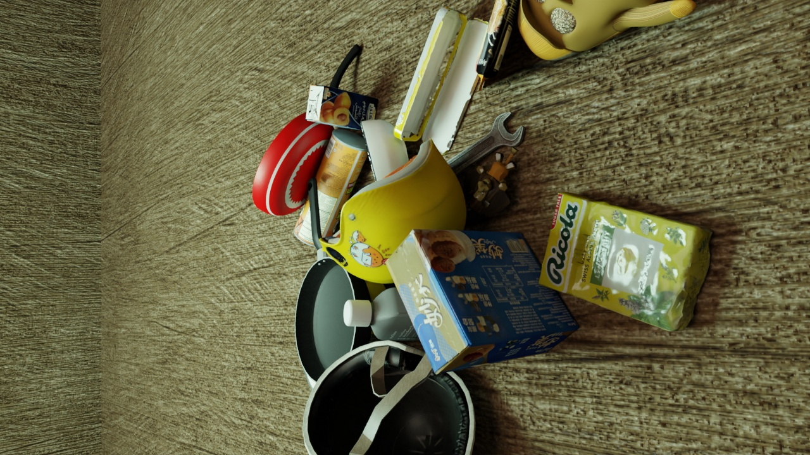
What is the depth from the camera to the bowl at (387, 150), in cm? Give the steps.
Edges: (369, 119), (383, 178)
Actual size parallel to the image plane ≈ 9.9 cm
Size in pixels = √((383 - 369)² + (178 - 119)²) = 61 px
Focal length ≈ 580 px
Distance = focal length · actual size / size in pixels = 580 · 9.9 / 61 = 94.1 cm
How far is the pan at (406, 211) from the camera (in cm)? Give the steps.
Edges: (337, 263), (455, 174)
Actual size parallel to the image plane ≈ 24.7 cm
Size in pixels = √((455 - 337)² + (263 - 174)²) = 148 px
Distance = focal length · actual size / size in pixels = 580 · 24.7 / 148 = 96.8 cm
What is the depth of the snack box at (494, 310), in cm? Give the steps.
Edges: (387, 260), (578, 327)
Actual size parallel to the image plane ≈ 24.9 cm
Size in pixels = √((578 - 387)² + (327 - 260)²) = 202 px
Distance = focal length · actual size / size in pixels = 580 · 24.9 / 202 = 71.5 cm
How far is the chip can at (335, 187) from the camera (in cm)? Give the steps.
Edges: (355, 131), (308, 244)
Actual size parallel to the image plane ≈ 22.8 cm
Size in pixels = √((355 - 308)² + (244 - 131)²) = 122 px
Distance = focal length · actual size / size in pixels = 580 · 22.8 / 122 = 108.4 cm
